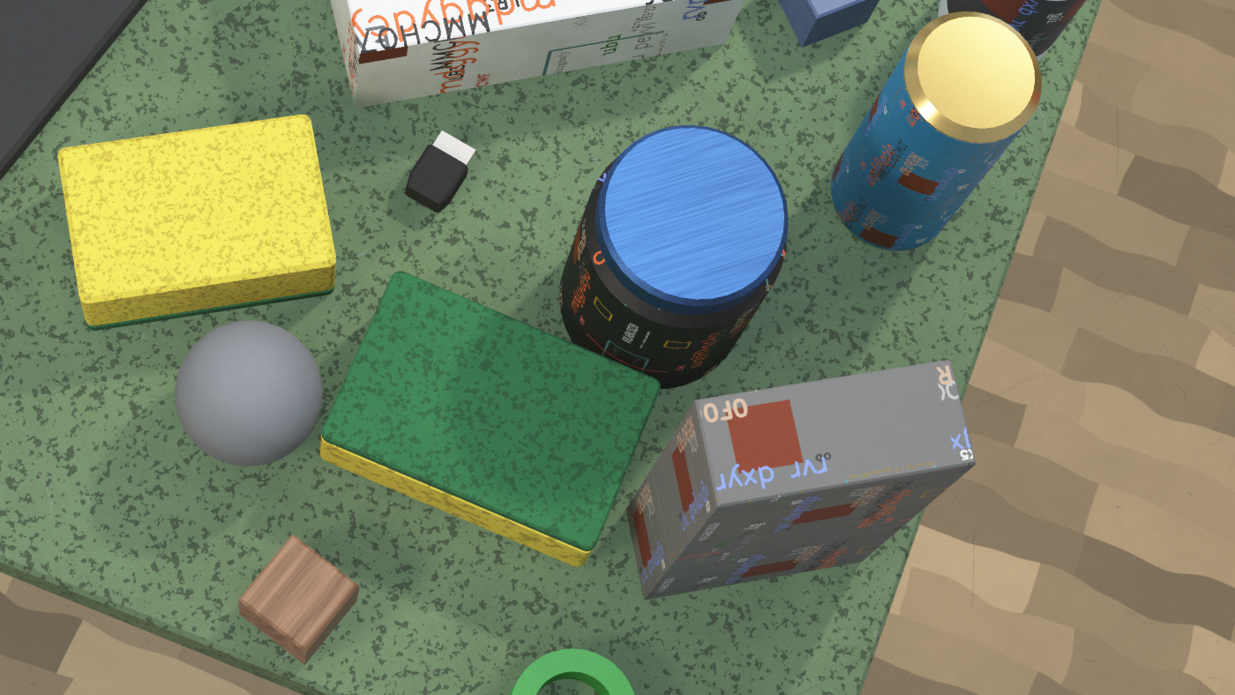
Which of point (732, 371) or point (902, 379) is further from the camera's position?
point (732, 371)

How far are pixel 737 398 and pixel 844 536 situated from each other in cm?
12.0

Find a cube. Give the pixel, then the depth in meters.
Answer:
[298,599], 0.907 meters

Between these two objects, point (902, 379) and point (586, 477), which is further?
point (586, 477)

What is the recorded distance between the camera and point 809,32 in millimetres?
1020

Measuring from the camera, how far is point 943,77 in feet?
2.928

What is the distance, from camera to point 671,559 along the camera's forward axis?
2.915 feet

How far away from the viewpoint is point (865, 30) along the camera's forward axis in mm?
1043

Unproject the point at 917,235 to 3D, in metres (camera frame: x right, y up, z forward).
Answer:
(0.124, 0.047, 0.993)

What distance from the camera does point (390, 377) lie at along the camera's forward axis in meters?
0.931

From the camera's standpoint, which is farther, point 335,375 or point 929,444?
point 335,375

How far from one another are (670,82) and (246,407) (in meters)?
0.243

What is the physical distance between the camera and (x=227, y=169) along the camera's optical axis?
944 mm

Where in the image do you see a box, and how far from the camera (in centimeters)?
(797, 477), 80.3 centimeters

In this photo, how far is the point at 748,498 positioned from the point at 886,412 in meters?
0.058

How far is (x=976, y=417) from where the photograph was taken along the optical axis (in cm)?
180.0

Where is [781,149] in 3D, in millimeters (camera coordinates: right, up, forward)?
(70, 84, 1022)

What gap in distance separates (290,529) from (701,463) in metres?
0.211

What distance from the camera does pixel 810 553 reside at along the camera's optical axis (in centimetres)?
92.7
